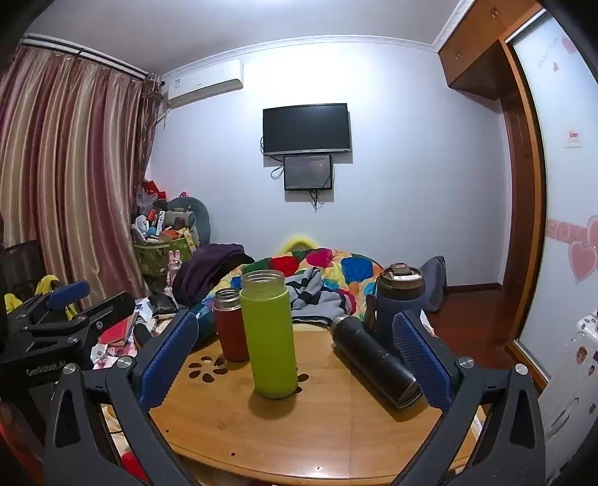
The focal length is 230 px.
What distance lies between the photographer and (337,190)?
1.90m

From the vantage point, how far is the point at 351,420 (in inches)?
9.04

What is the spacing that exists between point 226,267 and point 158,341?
107.8 cm

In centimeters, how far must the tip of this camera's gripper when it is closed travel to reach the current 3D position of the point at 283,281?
14.4

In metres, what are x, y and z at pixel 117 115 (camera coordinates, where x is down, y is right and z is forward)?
(-1.290, -1.710, 1.459)

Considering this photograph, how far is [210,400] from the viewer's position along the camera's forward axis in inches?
10.61

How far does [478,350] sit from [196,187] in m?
2.76

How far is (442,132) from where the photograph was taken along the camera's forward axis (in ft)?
5.20

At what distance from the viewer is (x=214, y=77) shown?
1.69 m

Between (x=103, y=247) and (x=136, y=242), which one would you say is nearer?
(x=103, y=247)

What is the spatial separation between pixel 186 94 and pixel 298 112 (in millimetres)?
1217

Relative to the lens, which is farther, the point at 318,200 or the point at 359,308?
the point at 318,200

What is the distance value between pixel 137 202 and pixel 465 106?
343.0cm

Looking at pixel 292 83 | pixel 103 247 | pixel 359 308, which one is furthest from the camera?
pixel 292 83

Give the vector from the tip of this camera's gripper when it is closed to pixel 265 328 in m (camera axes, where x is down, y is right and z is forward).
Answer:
(0.058, -0.035, 0.130)

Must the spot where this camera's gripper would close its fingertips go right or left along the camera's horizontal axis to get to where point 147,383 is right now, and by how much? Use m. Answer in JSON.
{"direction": "left", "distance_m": 0.056}

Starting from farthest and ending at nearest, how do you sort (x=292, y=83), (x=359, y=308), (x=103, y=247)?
(x=292, y=83), (x=103, y=247), (x=359, y=308)

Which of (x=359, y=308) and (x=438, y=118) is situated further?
(x=438, y=118)

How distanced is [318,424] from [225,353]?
0.699 ft

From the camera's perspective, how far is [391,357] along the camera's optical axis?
0.875ft

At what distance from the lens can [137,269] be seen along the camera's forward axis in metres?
1.76

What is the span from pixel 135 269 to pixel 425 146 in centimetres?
282.0

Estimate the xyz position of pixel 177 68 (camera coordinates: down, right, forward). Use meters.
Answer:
(-2.058, -1.341, 1.789)

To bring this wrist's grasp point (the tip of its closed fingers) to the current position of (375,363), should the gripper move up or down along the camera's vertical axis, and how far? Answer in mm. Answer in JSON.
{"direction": "down", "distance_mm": 123}

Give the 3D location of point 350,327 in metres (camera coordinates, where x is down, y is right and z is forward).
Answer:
(0.132, 0.094, 0.364)

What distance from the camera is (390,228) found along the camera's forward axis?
1886 millimetres

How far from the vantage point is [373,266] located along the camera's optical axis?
102.5cm
